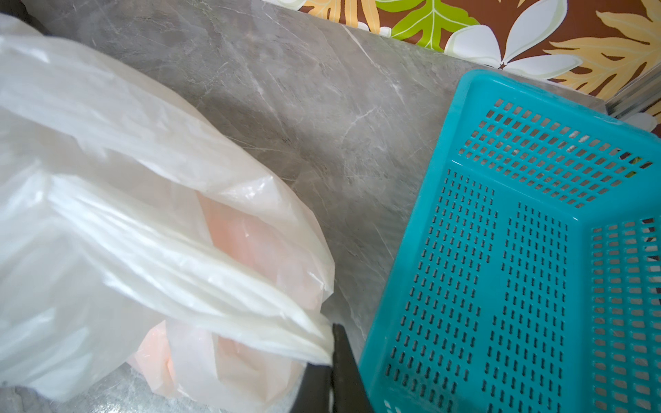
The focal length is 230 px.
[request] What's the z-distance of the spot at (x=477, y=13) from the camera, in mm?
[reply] 399 mm
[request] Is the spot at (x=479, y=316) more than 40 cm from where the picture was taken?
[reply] No
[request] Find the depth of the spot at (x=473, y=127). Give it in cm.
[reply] 28.9 cm
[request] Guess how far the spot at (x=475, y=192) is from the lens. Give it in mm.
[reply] 312 mm
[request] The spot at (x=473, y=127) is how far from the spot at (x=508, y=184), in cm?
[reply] 9.5 cm
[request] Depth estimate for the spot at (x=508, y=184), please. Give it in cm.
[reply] 31.6 cm
